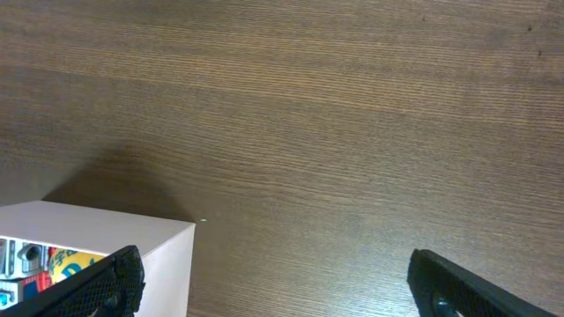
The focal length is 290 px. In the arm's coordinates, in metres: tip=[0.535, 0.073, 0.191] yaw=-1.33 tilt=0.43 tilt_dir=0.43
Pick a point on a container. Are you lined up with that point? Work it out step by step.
Container: at (105, 242)
Where the gripper would land: (297, 191)
Offset right in the picture ≈ -0.150 m
Offset up in the picture ≈ -0.034 m
Picture right, in the arm's axes = (cos(yaw), sin(yaw)) = (cos(-1.33), sin(-1.33)) = (0.238, -0.971)
Picture up, in the arm's axes = (-sin(yaw), cos(yaw)) = (0.971, 0.238)
Move = offset right · picture right + offset up · picture up = -0.150 · (0.238, -0.971) + (-0.034) · (0.971, 0.238) = (-0.069, 0.138) m
New position = tip + move = (0.535, 0.073) + (-0.069, 0.138) = (0.466, 0.211) m
Distance to move = √((-0.069)² + 0.138²) = 0.154 m
Lined up (within 0.02 m)? 0.154 ≥ 0.02, so no
